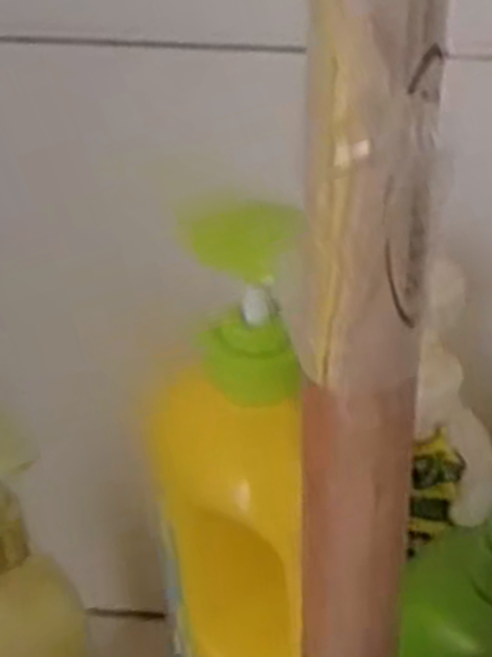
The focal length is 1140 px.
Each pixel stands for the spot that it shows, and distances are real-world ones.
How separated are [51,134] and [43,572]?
7.04 inches

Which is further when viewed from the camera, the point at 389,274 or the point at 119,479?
the point at 119,479

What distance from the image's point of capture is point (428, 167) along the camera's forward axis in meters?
0.218

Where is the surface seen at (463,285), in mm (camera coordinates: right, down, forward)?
(85, -17, 445)

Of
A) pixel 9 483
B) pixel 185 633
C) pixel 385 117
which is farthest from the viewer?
pixel 185 633

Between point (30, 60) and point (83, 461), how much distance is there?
0.163 metres

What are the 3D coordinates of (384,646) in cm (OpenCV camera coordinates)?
(3.3, 7.6, 26.6)

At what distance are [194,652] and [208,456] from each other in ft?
0.266

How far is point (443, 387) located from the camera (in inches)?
18.13

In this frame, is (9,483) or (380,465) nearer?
(380,465)

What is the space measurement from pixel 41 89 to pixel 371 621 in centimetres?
29.6

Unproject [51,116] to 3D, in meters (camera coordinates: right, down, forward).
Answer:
(-0.079, -0.086, 0.482)

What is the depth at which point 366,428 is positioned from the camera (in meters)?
0.235

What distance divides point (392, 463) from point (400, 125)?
0.075 meters

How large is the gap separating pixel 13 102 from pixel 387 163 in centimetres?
29.3

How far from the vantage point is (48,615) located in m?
0.431

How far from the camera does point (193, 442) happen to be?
42.6 cm

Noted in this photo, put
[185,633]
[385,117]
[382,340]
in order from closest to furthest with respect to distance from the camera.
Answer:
[385,117], [382,340], [185,633]

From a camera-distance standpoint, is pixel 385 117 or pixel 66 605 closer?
pixel 385 117

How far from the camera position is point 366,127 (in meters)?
0.199

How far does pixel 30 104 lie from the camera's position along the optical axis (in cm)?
47.3

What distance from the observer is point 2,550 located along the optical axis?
0.400 metres

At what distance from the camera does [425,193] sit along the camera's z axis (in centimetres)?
21.8
